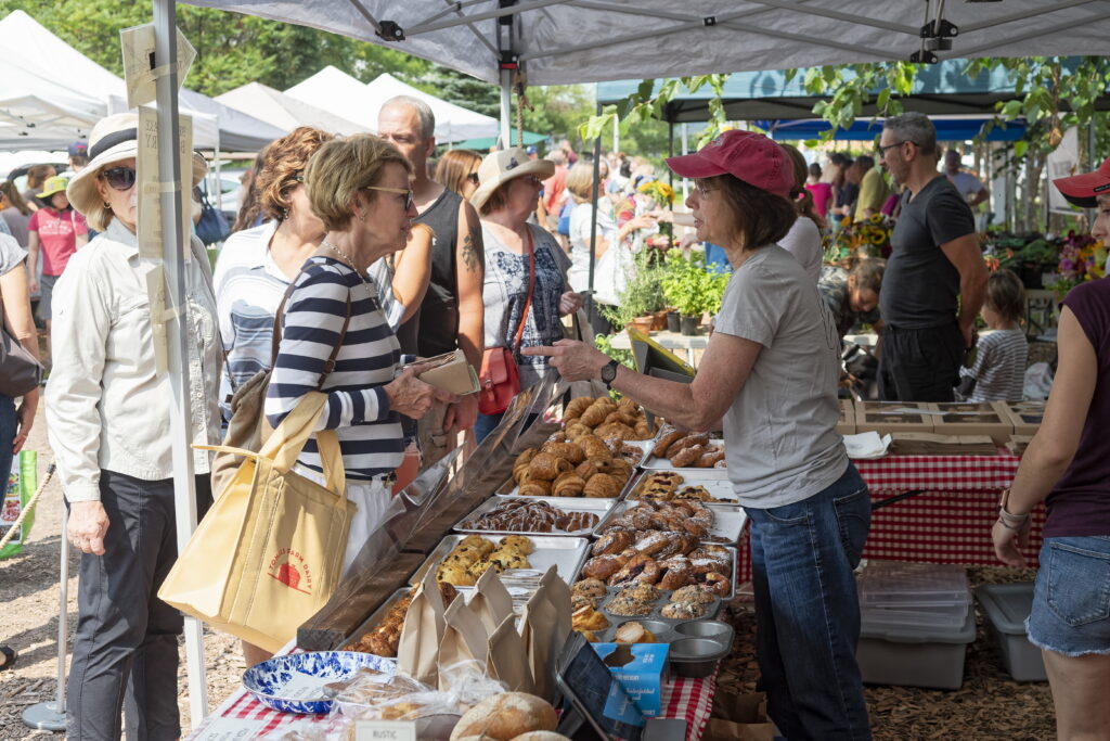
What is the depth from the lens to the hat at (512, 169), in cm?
530.0
